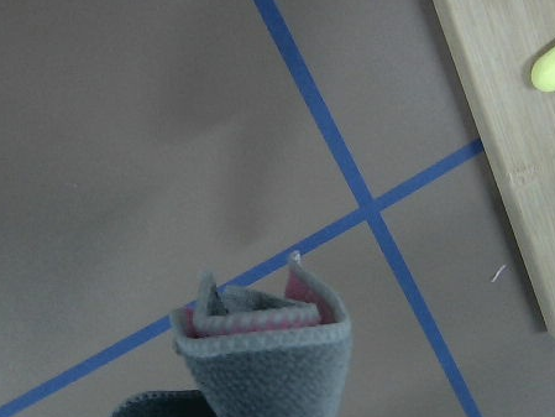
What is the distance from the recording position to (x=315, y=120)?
0.345 m

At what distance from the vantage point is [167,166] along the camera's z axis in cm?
33.6

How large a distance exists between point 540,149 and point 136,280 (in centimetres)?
26.4

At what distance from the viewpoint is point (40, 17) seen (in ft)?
0.963

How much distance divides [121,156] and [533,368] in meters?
0.345

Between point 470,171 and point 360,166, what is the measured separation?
75mm

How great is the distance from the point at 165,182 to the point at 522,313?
27.6 cm

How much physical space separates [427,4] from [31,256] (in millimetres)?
276

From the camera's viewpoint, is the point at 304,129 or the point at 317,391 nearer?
the point at 317,391

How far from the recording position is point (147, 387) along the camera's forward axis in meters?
0.388

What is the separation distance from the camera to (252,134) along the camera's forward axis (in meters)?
0.340

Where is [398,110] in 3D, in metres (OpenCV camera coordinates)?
(0.074, -0.060, 0.353)

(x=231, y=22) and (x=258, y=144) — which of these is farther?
(x=258, y=144)

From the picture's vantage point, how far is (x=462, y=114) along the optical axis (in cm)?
36.3

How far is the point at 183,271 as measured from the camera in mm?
362

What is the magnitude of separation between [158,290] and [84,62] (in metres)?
0.146

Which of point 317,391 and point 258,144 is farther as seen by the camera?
point 258,144

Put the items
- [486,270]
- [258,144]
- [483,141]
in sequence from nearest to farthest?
1. [258,144]
2. [483,141]
3. [486,270]

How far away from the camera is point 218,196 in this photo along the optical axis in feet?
1.145

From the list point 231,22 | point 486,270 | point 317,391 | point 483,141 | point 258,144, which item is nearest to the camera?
point 317,391

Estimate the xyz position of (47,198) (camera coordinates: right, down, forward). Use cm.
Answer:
(-13.4, -0.6, 32.8)

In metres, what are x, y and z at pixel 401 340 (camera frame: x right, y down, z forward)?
(0.087, 0.094, 0.416)

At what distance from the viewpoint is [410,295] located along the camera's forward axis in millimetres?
404
